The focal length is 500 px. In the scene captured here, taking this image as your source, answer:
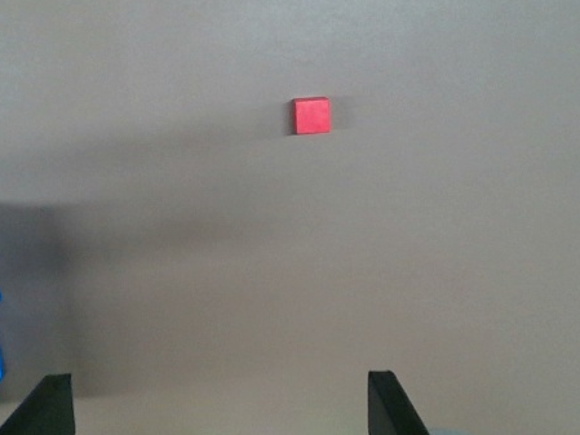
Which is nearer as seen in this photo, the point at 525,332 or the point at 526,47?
the point at 526,47

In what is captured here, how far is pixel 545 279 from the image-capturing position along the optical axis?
63.6 cm

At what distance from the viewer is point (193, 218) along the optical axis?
22.90 inches

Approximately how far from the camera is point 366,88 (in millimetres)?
550

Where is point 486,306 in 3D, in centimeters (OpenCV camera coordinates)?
(24.3, 11.0, 64.3)

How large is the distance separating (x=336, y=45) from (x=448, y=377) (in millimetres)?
444

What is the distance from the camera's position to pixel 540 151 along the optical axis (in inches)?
23.02

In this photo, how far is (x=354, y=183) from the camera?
22.94 inches

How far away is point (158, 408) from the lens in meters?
0.660

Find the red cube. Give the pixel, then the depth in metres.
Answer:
(311, 116), 0.523 metres

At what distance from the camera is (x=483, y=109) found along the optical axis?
1.855 feet

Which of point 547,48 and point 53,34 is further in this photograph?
point 547,48

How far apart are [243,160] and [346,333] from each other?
0.256 metres

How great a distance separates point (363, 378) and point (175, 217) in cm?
32.2

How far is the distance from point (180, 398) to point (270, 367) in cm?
12.8

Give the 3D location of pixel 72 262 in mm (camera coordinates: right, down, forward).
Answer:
(-263, 55, 588)

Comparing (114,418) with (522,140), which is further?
(114,418)

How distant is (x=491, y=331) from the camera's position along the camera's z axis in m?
0.655
